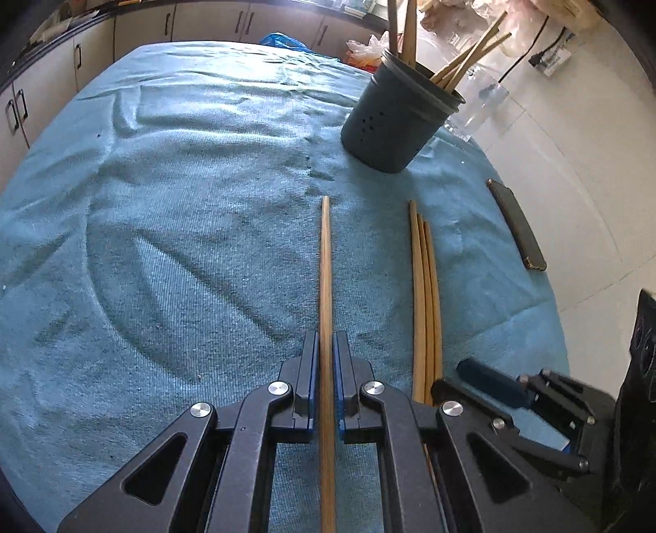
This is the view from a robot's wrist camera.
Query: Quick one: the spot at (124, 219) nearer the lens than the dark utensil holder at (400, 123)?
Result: Yes
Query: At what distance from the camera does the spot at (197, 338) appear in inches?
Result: 4.3
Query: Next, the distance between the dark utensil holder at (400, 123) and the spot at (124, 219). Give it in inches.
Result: 8.3
